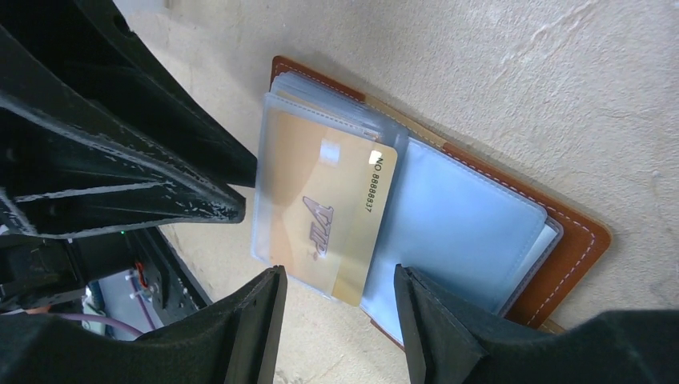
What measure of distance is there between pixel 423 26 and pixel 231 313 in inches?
4.49

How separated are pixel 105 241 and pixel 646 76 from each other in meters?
0.521

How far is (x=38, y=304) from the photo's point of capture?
378 millimetres

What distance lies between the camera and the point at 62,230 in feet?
0.467

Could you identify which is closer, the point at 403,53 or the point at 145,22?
the point at 403,53

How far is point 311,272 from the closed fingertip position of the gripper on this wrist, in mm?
32

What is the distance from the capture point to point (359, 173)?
0.459 feet

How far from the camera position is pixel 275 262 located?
0.605 ft

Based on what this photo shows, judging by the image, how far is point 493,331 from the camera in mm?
68

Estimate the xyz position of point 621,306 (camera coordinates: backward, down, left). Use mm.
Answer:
(-105, 33, -84)

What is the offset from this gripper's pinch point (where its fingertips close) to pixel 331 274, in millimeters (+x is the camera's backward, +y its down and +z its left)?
(-20, 11, 5)

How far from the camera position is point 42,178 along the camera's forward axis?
129mm

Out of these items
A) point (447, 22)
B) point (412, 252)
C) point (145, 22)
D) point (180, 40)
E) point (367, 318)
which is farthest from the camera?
point (145, 22)

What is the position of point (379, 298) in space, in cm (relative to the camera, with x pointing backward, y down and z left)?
(-16.0, 4.7, -1.6)

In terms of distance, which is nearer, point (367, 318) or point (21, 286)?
point (367, 318)

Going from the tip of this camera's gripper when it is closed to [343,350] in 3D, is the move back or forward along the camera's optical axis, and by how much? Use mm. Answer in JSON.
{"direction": "forward", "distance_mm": 65}

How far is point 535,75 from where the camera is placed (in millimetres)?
105

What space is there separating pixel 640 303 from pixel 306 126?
12.8 cm

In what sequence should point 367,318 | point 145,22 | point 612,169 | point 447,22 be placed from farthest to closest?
point 145,22, point 367,318, point 447,22, point 612,169

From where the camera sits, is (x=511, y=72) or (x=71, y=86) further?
(x=71, y=86)

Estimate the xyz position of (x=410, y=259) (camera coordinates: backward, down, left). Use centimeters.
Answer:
(-14.4, 2.6, -2.7)

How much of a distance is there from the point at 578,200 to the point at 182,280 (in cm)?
39.5

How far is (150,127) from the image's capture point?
149 millimetres

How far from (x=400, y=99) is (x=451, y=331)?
0.097m

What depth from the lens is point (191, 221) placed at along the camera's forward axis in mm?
156

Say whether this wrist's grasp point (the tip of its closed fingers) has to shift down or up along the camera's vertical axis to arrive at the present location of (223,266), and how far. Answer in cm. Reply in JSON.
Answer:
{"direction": "down", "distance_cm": 3.6}

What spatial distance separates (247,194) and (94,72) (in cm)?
12.1
